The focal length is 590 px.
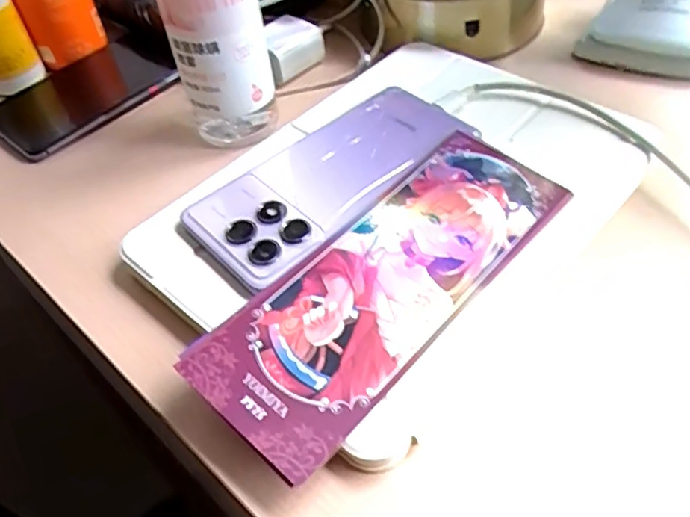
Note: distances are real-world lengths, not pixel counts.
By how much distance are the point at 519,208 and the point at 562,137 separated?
72 mm

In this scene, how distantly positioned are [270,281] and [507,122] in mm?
173

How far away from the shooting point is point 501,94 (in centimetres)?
35.6

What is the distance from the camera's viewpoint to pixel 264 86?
356 millimetres

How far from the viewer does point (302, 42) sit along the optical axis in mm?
412

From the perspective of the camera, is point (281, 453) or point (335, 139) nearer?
point (281, 453)

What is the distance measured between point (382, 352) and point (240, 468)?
7.4cm

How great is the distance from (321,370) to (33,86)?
1.070 feet

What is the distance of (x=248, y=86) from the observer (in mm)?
346

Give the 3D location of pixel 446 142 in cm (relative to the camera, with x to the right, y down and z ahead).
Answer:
(5.5, -6.3, 32.0)

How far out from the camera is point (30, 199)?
38.8 centimetres

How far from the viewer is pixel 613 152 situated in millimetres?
321

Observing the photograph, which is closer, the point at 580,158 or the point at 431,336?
the point at 431,336

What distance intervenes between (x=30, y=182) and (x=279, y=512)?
283mm

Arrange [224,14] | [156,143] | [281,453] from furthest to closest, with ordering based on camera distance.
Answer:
[156,143] → [224,14] → [281,453]

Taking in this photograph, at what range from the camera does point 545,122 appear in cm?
34.3

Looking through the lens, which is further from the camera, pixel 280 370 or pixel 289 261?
pixel 289 261

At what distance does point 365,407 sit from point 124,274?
0.501 ft

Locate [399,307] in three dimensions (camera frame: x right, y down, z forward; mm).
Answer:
(24, 22, 259)

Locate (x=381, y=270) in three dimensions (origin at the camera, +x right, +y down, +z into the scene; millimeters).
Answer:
(17, 6, 270)

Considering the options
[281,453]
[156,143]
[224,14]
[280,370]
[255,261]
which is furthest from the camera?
[156,143]

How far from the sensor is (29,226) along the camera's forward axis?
401 mm

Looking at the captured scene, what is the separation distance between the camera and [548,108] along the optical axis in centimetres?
34.9
